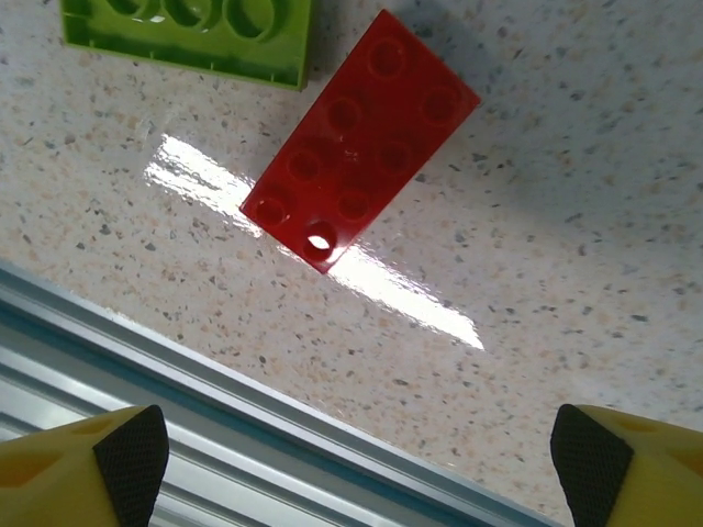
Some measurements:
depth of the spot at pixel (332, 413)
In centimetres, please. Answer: Roughly 18 cm
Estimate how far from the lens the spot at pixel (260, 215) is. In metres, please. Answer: Roughly 0.12 m
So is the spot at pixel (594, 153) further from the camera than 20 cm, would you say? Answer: No
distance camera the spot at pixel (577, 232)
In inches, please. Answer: Roughly 5 in
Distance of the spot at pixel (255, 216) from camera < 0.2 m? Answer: Yes
